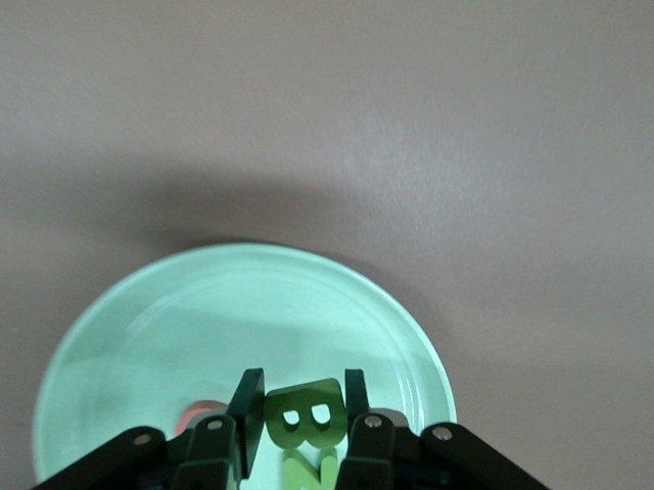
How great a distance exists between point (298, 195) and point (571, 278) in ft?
0.49

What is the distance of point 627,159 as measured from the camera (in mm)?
202

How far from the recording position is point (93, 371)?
18.8 cm

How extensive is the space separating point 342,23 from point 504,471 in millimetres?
189

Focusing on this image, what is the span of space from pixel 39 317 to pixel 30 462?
8.0 cm

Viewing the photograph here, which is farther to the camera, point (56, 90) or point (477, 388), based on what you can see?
point (477, 388)

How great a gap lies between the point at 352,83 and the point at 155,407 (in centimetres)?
19.0

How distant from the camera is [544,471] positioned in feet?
0.73

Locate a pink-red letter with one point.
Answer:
(185, 419)

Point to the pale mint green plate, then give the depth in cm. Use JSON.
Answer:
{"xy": [205, 317], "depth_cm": 19.6}

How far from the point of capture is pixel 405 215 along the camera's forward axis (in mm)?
200

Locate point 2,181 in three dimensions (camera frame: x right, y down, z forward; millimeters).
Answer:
(-157, -32, 189)

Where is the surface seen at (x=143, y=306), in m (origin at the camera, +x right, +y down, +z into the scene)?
(-0.088, 0.028, 0.186)

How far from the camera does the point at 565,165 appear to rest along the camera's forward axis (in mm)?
201

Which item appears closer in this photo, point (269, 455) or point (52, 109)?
point (52, 109)

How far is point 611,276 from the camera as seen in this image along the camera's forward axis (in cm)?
20.9

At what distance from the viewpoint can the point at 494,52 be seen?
0.19m

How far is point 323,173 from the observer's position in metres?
0.20
